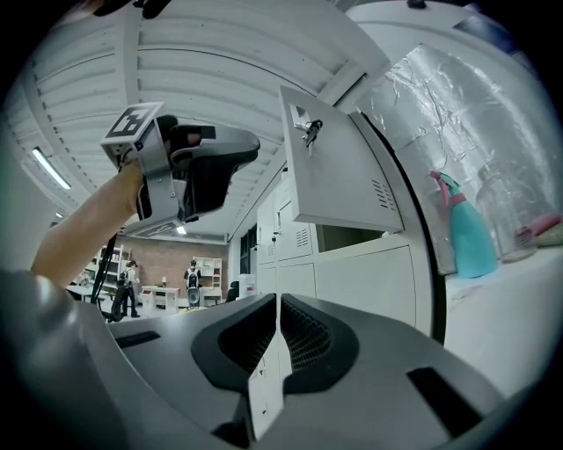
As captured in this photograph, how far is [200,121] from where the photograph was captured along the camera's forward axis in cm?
114.1

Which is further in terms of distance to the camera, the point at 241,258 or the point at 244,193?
the point at 241,258

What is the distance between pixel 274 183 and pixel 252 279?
1585mm

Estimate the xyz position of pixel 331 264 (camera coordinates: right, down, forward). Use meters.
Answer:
(0.155, 0.107, 0.375)

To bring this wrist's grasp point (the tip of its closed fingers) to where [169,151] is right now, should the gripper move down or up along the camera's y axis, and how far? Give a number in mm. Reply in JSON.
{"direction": "up", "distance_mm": 137}

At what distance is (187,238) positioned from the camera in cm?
412.0

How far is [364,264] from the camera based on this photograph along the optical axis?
11.21 inches

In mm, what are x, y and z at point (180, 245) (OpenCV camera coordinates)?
(-3557, 625, 4161)

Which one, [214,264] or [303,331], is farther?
[214,264]

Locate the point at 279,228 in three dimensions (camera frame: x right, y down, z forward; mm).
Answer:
(0, 3, 694)

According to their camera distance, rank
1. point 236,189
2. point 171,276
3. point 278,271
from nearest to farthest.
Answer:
point 278,271
point 236,189
point 171,276

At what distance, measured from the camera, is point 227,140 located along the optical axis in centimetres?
13.0

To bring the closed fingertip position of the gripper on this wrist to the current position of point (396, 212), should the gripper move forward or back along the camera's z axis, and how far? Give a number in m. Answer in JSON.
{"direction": "forward", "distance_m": 0.123}

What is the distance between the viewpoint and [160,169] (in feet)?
0.31

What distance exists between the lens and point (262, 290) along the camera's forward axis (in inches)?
31.43

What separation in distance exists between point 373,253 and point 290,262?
35.5 centimetres

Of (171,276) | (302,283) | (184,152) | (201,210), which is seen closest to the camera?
(184,152)

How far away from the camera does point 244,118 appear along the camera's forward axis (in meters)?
1.22

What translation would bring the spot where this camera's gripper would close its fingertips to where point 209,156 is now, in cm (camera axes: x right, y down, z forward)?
(-7.3, -13.7, 2.6)

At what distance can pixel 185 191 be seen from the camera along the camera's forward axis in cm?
11.9

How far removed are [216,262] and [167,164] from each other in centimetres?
503.8

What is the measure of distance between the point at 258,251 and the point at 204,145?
864 millimetres

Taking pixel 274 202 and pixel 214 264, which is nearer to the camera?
pixel 274 202

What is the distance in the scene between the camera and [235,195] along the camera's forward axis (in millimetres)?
2655

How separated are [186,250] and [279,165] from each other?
447.6cm

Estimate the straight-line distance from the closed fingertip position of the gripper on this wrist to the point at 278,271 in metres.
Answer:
0.57

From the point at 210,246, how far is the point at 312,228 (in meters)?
4.93
